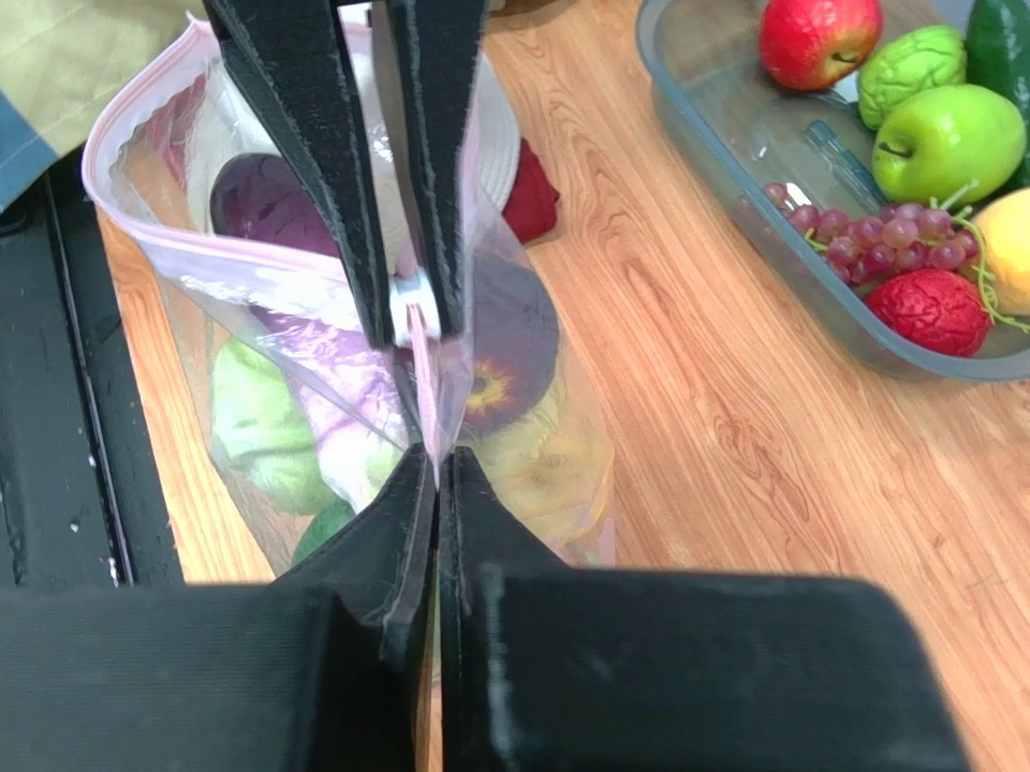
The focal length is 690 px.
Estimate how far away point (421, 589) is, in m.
0.080
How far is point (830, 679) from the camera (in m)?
0.031
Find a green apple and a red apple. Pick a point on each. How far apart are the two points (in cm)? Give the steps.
Green apple: at (952, 142), depth ≈ 43.4 cm
Red apple: at (818, 35), depth ≈ 49.2 cm
Offset in the image plane ≈ 11.0 cm
Depth offset = 49.2 - 43.4 = 5.8 cm
Straight-line distance = √(offset in the image plane² + depth offset²) = √(11.0² + 5.8²) = 12.4 cm
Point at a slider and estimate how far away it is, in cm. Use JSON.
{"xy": [405, 297], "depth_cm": 14.2}
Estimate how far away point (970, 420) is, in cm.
44.7
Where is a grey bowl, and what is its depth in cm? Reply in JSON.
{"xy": [726, 153], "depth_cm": 44.3}
